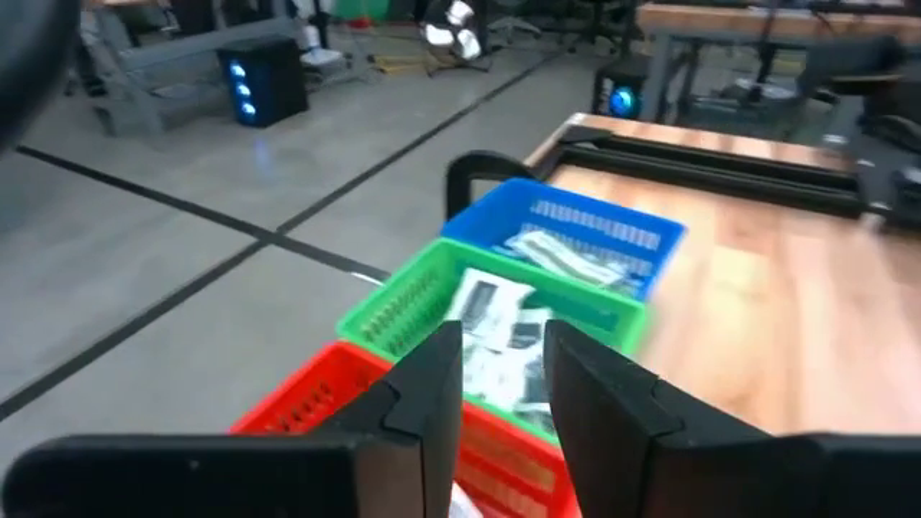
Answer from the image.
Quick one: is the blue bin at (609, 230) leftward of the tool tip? No
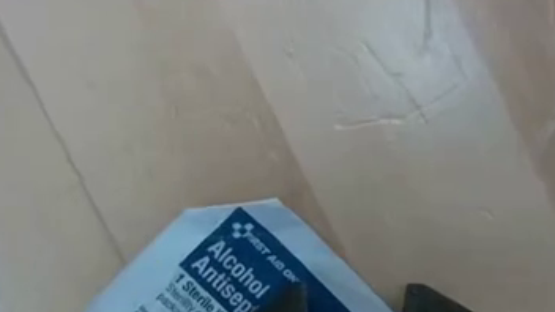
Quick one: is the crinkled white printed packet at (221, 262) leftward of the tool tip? Yes
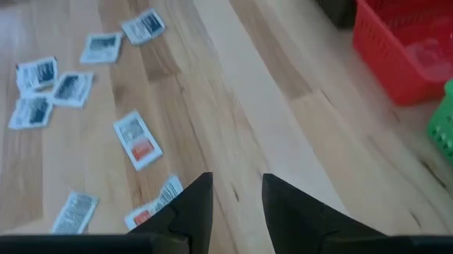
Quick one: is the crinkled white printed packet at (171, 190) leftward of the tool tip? Yes
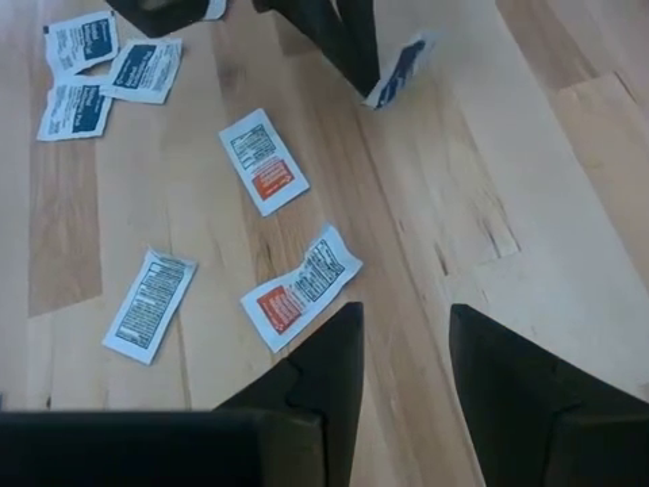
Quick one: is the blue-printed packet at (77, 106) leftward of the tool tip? Yes
